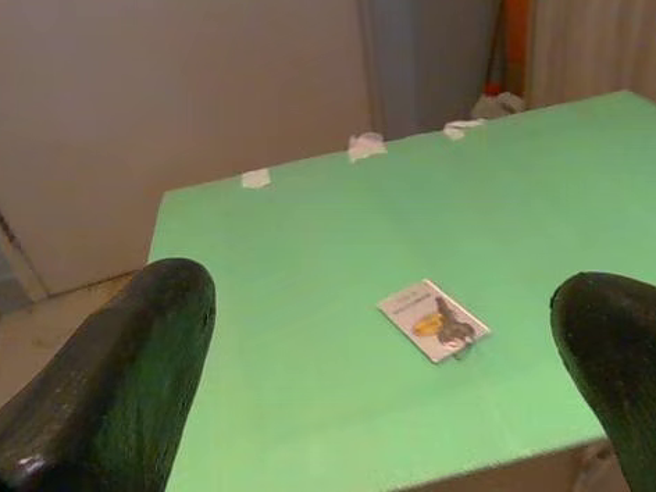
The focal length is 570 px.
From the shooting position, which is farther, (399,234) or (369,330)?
(399,234)

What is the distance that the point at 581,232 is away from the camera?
48.6 cm

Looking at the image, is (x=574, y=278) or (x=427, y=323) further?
(x=427, y=323)

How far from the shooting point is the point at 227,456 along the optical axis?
1.191ft

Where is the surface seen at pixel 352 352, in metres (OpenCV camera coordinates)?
(0.018, 0.079, 0.417)

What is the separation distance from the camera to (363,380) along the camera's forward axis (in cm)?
39.4

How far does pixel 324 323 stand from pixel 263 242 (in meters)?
0.15

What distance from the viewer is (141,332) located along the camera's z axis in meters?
0.07

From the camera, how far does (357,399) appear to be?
15.01 inches

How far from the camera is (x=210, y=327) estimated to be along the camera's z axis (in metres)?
0.11

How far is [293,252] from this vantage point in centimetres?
53.9

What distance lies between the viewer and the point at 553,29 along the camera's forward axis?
0.96 m

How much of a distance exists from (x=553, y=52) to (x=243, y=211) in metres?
0.68

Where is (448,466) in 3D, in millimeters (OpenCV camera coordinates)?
(71, 130, 328)

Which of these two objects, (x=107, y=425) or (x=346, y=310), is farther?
(x=346, y=310)

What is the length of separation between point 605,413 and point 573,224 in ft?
1.48

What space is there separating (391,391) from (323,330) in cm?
8.3
